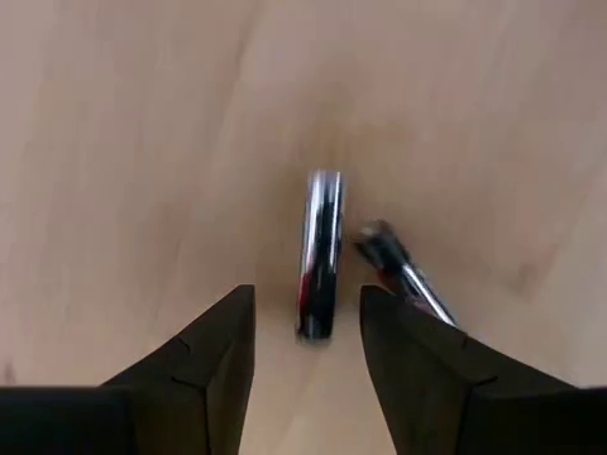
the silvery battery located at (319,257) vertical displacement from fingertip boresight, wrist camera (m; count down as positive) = -0.015
